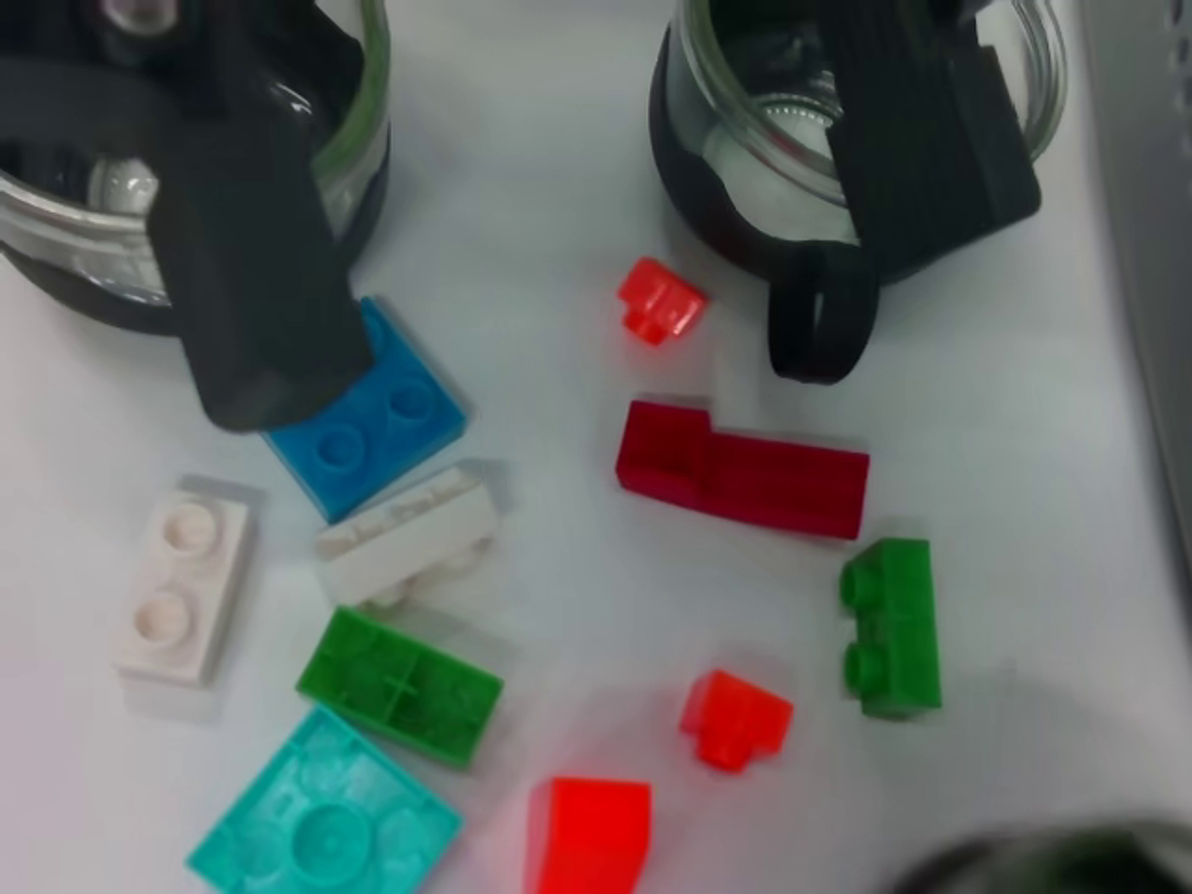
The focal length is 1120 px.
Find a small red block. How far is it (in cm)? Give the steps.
Position in the image: (738, 725)
Opposite edges: (687, 704), (781, 747)
Size in pixels = √((781 - 687)² + (747 - 704)²) = 103 px
True size ≈ 1.8 cm
Distance = focal length × true size / size in pixels = 1120 × 1.8 / 103 = 19.6 cm
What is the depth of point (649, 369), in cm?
23.3
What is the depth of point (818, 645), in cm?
22.0
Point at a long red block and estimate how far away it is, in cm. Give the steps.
Position in the image: (779, 485)
Opposite edges: (622, 441), (862, 501)
Size in pixels = √((862 - 622)² + (501 - 441)²) = 247 px
True size ≈ 4.8 cm
Distance = focal length × true size / size in pixels = 1120 × 4.8 / 247 = 21.8 cm
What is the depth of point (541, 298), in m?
0.234
